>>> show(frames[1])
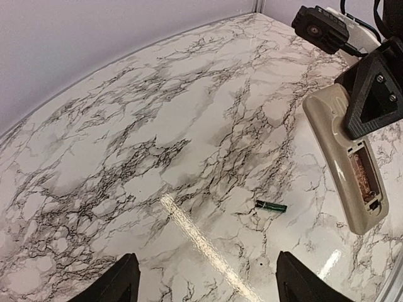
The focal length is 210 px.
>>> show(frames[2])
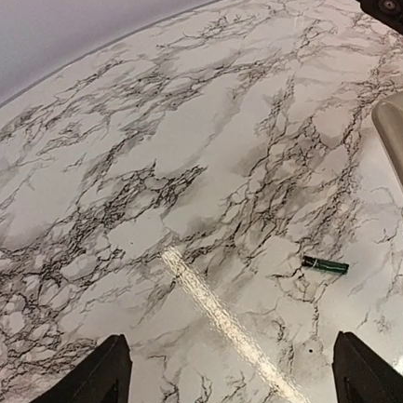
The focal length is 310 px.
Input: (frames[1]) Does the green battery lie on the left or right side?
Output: Right.
